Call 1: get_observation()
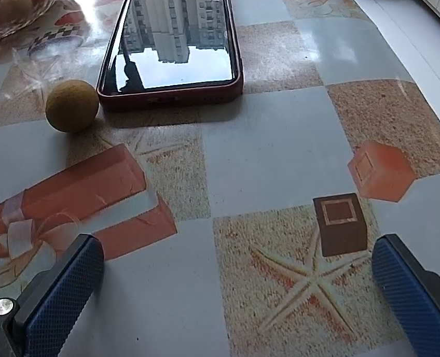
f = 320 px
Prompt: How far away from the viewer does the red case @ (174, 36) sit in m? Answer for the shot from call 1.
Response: Approximately 0.169 metres.

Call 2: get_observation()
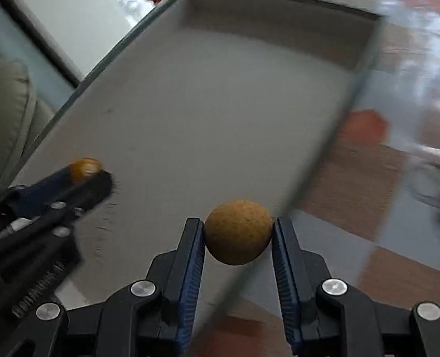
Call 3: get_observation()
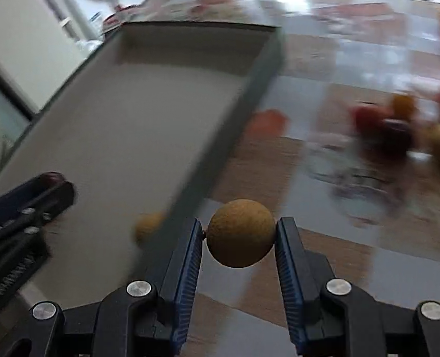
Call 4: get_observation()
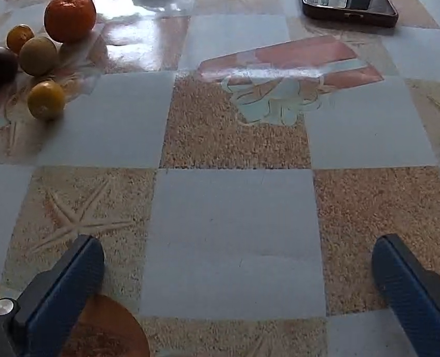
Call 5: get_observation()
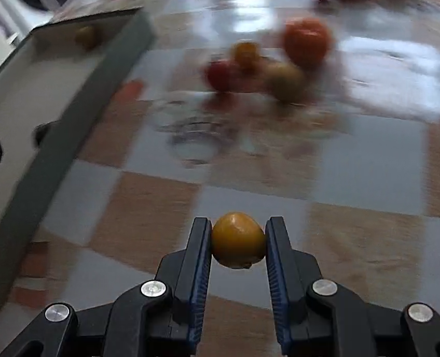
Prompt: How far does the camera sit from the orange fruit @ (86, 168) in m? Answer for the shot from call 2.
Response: Approximately 0.193 metres.

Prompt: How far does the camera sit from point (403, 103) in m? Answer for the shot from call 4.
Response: Approximately 0.150 metres.

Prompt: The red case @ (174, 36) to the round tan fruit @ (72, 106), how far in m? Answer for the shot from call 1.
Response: Approximately 0.075 metres.

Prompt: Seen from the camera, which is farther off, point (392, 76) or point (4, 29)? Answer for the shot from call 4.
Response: Point (4, 29).

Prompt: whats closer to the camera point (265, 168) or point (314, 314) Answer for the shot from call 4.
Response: Point (314, 314).

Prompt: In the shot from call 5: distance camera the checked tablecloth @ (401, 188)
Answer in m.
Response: Approximately 0.156 metres.

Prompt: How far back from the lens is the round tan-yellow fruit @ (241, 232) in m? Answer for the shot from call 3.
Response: Approximately 0.111 metres.

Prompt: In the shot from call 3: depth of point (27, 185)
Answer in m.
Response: Approximately 0.209 metres.

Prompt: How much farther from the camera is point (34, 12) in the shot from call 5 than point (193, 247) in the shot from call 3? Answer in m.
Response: 1.062 metres.

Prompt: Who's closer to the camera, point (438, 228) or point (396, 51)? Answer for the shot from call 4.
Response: Point (438, 228).

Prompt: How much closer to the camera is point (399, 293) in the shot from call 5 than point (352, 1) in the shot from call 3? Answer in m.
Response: 0.163 metres.

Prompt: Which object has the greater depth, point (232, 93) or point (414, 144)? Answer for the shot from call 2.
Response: Point (232, 93).

